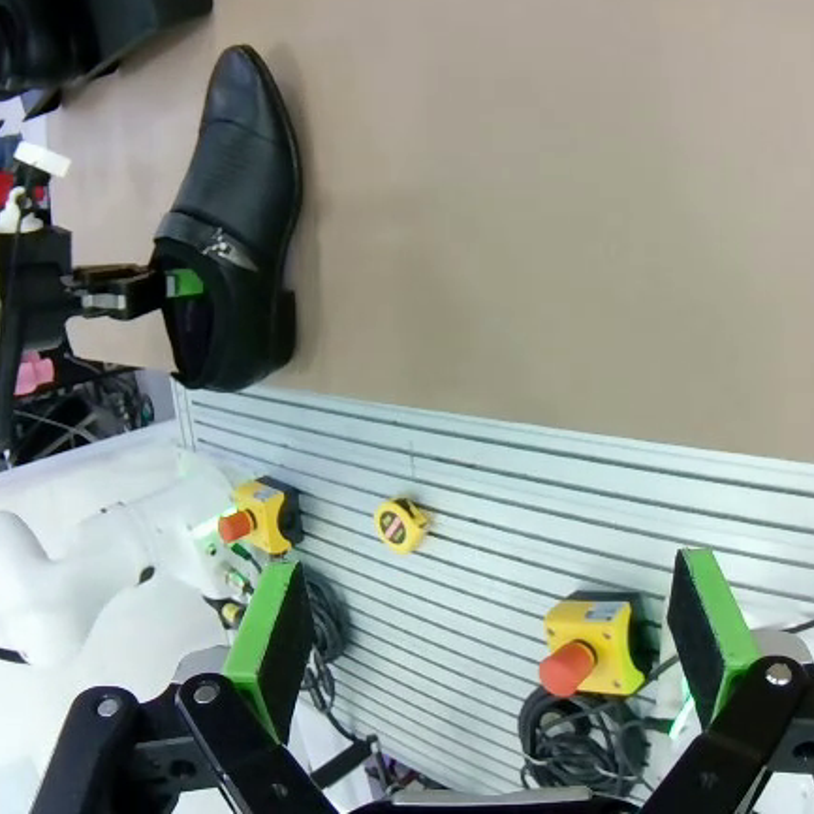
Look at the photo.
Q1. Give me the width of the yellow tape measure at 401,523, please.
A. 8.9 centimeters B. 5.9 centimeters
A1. B. 5.9 centimeters

